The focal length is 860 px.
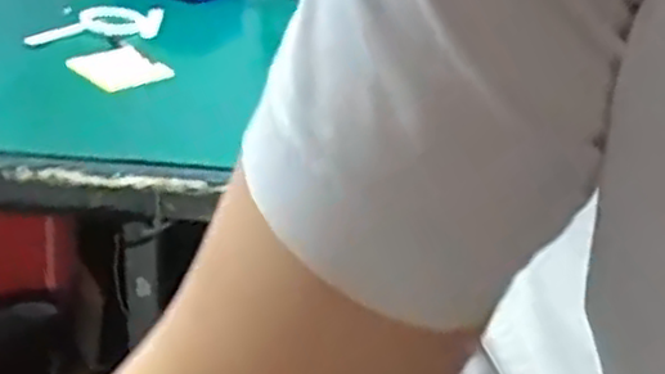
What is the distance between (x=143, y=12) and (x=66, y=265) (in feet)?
1.35

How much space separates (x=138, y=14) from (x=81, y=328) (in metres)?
0.49

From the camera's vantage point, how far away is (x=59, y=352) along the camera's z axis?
54.70 inches

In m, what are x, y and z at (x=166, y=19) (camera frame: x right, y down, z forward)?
(-0.259, -0.262, 1.350)

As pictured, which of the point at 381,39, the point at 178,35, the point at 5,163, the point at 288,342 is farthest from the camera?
the point at 178,35

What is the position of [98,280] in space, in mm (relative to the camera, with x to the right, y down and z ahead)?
(-342, 137, 1282)

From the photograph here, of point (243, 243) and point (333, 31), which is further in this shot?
point (243, 243)

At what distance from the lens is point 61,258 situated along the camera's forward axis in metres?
1.29

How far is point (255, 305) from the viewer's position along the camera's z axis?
233 millimetres

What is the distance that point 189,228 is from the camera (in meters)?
0.96

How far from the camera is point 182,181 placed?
36.11 inches

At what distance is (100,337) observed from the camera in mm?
1345

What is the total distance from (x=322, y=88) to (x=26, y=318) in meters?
1.27

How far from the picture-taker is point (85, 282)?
130.2cm

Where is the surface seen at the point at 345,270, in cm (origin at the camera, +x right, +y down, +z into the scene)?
(0.3, 2.0, 20.8)

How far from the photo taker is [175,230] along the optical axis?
956 millimetres

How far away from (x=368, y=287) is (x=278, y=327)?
0.116 feet

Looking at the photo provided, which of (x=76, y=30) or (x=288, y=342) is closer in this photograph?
(x=288, y=342)

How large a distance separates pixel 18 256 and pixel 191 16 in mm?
452

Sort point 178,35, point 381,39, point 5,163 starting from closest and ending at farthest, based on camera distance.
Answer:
point 381,39 < point 5,163 < point 178,35

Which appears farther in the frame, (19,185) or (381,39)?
(19,185)

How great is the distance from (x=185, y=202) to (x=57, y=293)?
1.713 ft

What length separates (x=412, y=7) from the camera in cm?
19.1
